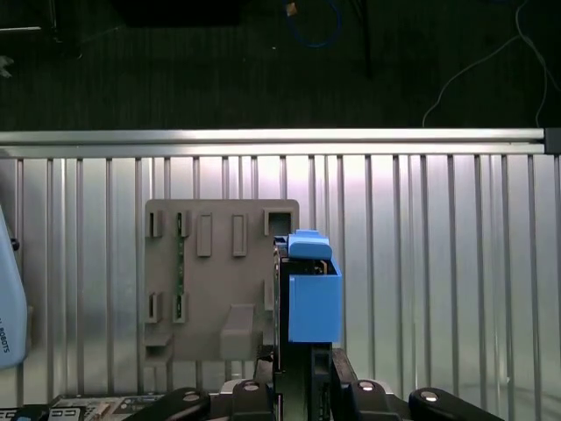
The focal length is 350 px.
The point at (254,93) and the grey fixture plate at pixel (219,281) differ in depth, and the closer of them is the grey fixture plate at pixel (219,281).
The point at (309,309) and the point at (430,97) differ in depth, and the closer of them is the point at (309,309).
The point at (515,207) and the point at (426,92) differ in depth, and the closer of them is the point at (515,207).
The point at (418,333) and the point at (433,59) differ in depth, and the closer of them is the point at (418,333).
